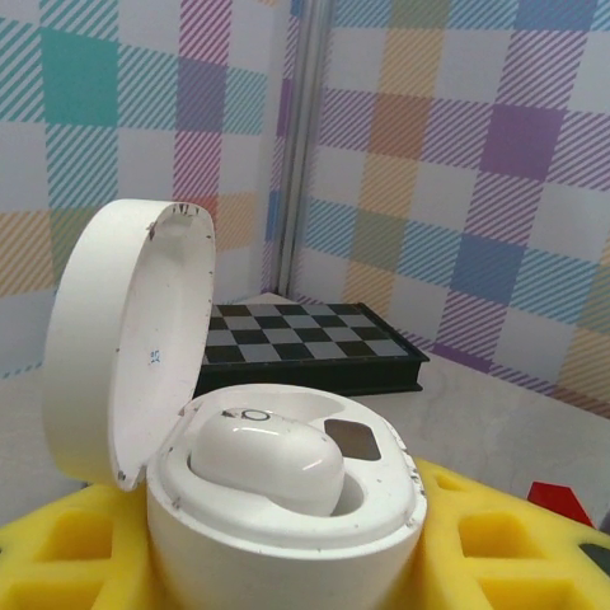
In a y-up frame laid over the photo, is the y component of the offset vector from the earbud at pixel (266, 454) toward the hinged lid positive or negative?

positive

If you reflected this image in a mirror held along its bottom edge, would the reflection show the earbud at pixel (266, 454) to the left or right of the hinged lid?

right

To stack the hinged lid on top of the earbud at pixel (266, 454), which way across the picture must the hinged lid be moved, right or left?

right

